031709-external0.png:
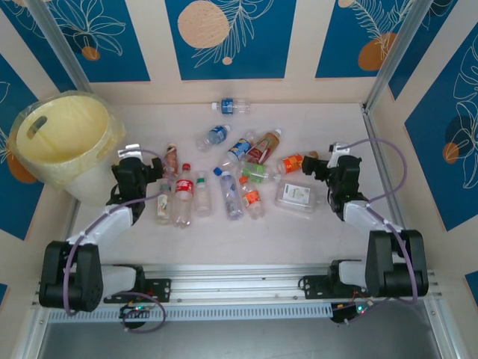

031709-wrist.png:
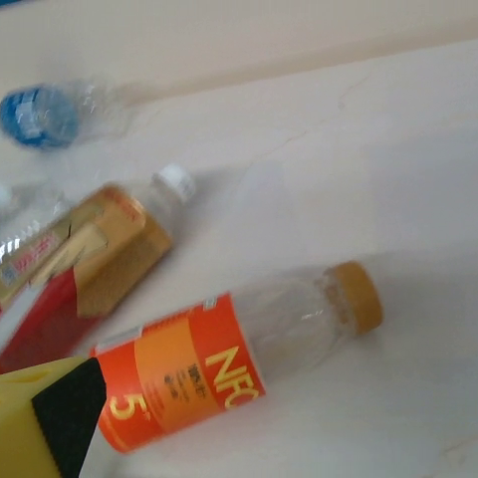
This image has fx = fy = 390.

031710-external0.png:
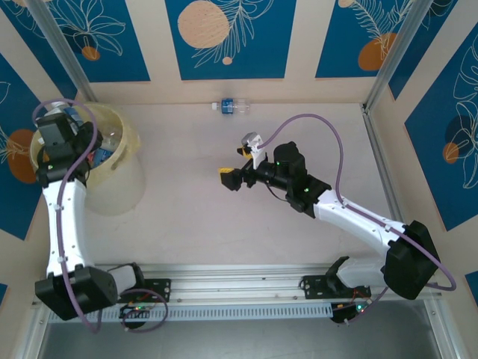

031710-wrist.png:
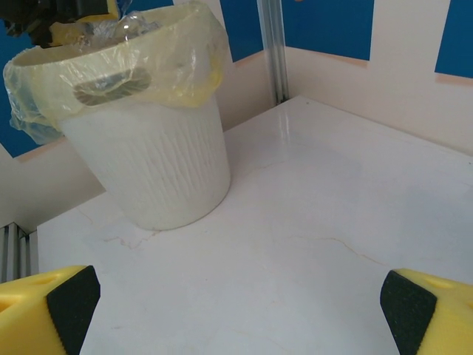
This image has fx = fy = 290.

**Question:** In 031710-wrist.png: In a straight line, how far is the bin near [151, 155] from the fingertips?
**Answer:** 31.2 cm.

